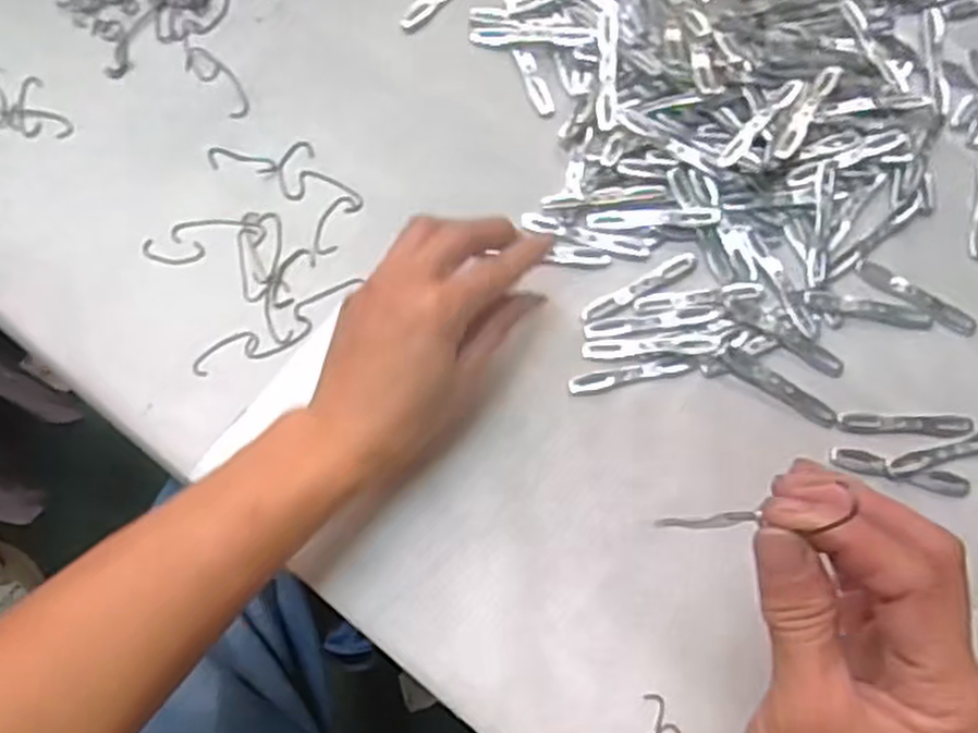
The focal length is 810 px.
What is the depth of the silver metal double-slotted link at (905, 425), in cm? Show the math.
Endpoints: (837, 424), (974, 427)
Actual span ≈ 7.1 cm
Span in the image = √((974 − 837)² + (427 − 424)²) = 137 px
Distance from the camera = focal length × actual span / span in the image = 810 × 7.1 / 137 = 42.0 cm
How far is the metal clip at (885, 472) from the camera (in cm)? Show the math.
Endpoints: (829, 455), (970, 489)
Actual span ≈ 7.4 cm
Span in the image = √((970 − 829)² + (489 − 455)²) = 145 px
Distance from the camera = focal length × actual span / span in the image = 810 × 7.4 / 145 = 41.3 cm
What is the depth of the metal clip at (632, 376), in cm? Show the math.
Endpoints: (568, 388), (696, 363)
Actual span ≈ 6.8 cm
Span in the image = √((696 − 568)² + (388 − 363)²) = 130 px
Distance from the camera = focal length × actual span / span in the image = 810 × 6.8 / 130 = 42.4 cm
